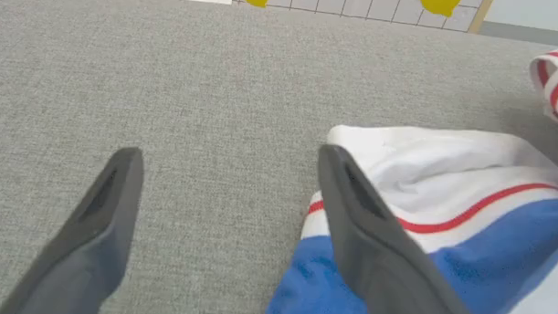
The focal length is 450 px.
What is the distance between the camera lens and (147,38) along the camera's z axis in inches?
10.38

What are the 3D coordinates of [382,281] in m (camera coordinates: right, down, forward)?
(0.016, 0.020, 0.077)

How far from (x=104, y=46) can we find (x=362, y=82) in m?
0.153

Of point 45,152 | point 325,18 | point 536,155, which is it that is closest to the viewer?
point 45,152

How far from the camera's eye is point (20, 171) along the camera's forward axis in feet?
0.560

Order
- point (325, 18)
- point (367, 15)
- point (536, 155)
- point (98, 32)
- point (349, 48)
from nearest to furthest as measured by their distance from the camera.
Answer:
1. point (536, 155)
2. point (98, 32)
3. point (349, 48)
4. point (325, 18)
5. point (367, 15)

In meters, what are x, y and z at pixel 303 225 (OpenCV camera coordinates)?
(0.009, 0.026, 0.179)

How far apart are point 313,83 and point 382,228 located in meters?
0.182

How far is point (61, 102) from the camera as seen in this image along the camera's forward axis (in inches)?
8.06

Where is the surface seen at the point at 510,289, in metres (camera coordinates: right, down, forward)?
(0.075, 0.043, 0.159)

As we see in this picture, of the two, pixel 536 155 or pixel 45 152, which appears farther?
pixel 536 155

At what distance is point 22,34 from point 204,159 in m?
0.152

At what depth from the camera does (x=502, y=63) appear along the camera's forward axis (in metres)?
0.323

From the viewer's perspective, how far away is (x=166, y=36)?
10.69 inches

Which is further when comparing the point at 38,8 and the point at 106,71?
the point at 38,8

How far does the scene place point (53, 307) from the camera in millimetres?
64

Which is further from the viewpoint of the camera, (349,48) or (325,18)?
(325,18)

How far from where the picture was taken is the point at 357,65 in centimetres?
28.1

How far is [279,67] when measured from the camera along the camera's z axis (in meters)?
0.262

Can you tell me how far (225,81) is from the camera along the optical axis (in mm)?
241

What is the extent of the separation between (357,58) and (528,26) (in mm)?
983
